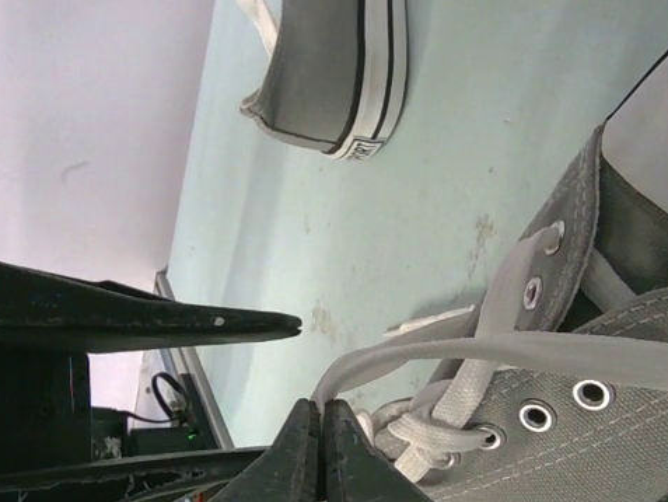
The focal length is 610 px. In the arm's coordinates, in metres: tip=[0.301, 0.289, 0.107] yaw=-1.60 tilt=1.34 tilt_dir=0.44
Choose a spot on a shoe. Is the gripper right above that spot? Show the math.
Shoe: pixel (325, 104)
Spot straight below the gripper: (434, 409)
Error right in the picture ≈ -0.102 m
Error up in the picture ≈ 0.150 m
Picture right, in the arm's axes = (cos(yaw), sin(yaw)) = (cos(-1.60), sin(-1.60)) = (-0.029, -1.000)
Picture up, in the arm's axes = (-sin(yaw), cos(yaw)) = (1.000, -0.029)
Move = error right * picture right + error up * picture up = -0.102 * (-0.029, -1.000) + 0.150 * (1.000, -0.029) = (0.153, 0.098) m
New position = tip + move = (0.301, 0.289) + (0.153, 0.098) = (0.454, 0.387) m
Distance to move = sqrt(0.153^2 + 0.098^2) = 0.182 m
Lined up (within 0.02 m)? 0.182 >= 0.02, so no
